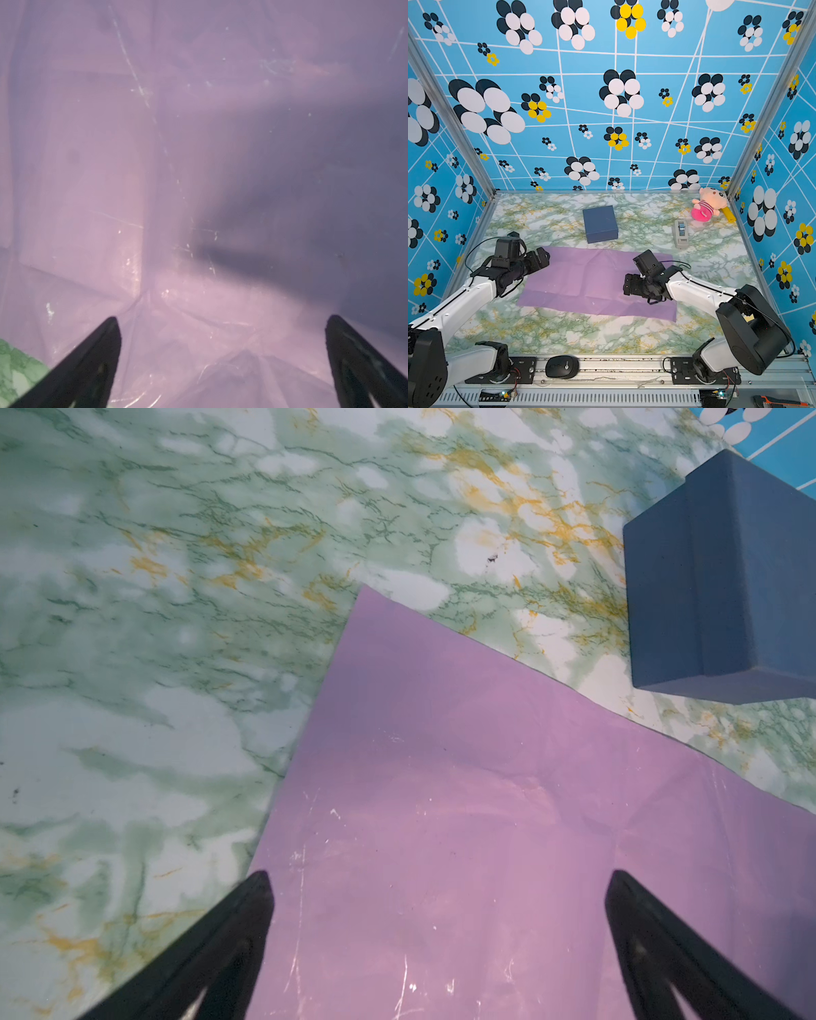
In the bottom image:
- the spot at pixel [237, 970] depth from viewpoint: 8.5 centimetres.
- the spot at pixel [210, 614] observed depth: 16.4 centimetres.
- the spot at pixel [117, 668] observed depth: 15.3 centimetres.
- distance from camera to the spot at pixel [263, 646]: 17.0 centimetres.
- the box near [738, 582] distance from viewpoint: 17.5 centimetres.
